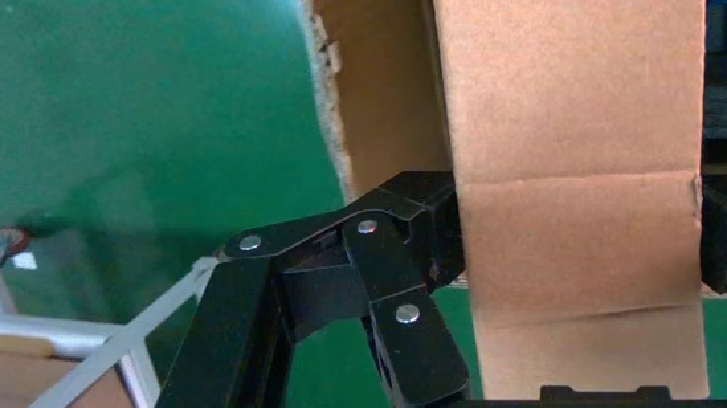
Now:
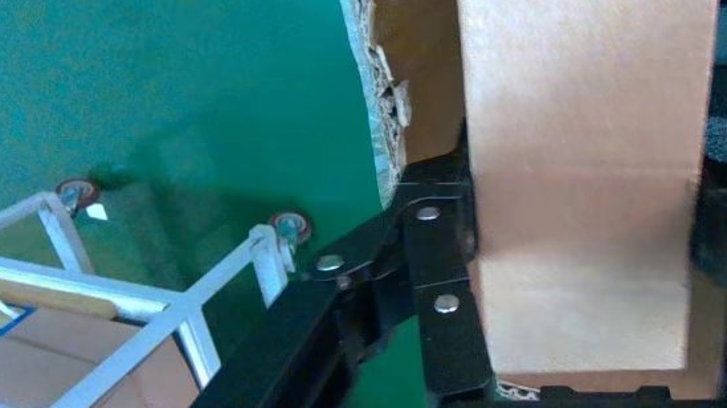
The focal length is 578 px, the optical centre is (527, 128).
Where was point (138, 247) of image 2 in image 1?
[70, 294]
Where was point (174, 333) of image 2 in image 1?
[115, 366]
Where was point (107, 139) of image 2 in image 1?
[37, 186]
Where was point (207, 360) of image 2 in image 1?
[150, 396]
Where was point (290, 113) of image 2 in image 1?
[233, 148]
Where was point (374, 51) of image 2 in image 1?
[313, 18]
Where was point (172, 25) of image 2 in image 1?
[111, 67]
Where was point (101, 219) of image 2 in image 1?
[30, 268]
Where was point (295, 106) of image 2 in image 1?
[238, 141]
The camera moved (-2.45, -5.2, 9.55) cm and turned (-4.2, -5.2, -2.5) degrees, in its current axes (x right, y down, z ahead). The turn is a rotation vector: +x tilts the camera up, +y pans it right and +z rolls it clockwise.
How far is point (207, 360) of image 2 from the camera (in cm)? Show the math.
Same point in image 1: (150, 396)
Lens distortion: small
Corrected for the turn = (150, 396) rotated by (4.2, 5.2, 2.5) degrees = (221, 320)
Shift in y = 320 - 360 = -40 px
Pixels from centre = 320 - 128 = 192 px
Depth = (focal length * move down - pixels from centre * move ahead) / shift = (578 * (-5.2) - 192 * 9.55) / (-40) = (-3005.6 - 1833.6) / (-40) = -4839.2 / (-40) = 121.0 cm
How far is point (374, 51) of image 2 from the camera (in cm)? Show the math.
Same point in image 1: (313, 18)
Lens distortion: small
Corrected for the turn = (313, 18) rotated by (4.2, 5.2, 2.5) degrees = (374, -31)
Shift in y = -31 - 51 = -82 px
Pixels from centre = -31 - 128 = -159 px
Depth = (focal length * move down - pixels from centre * move ahead) / shift = (578 * (-5.2) - (-159) * 9.55) / (-82) = (-3005.6 - (-1518.45)) / (-82) = -1487.15 / (-82) = 18.1 cm
